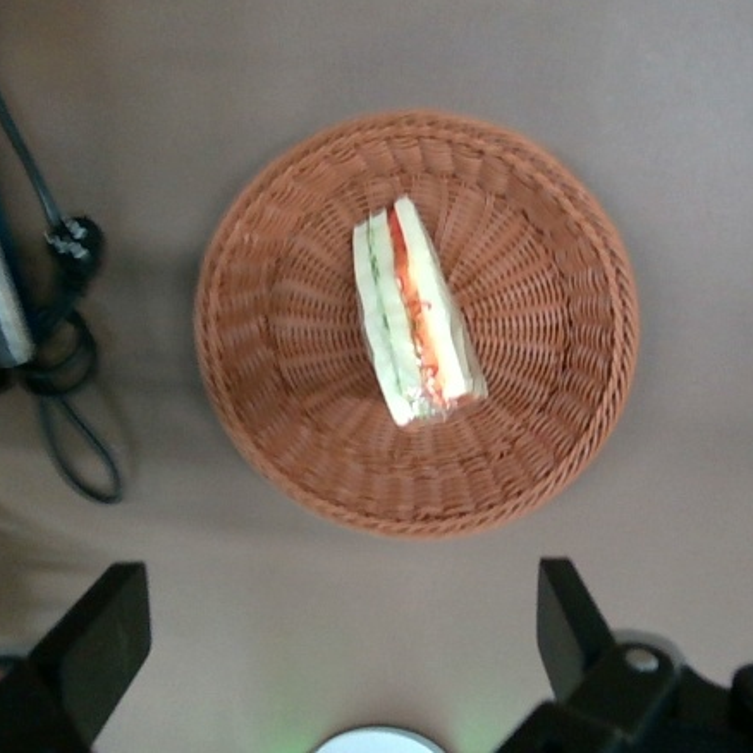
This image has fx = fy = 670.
the sandwich at (x=415, y=312) camera distance (cm): 39.6
the basket at (x=563, y=444) span across (cm): 29.4
camera depth of the basket at (x=563, y=444) (cm): 47.3
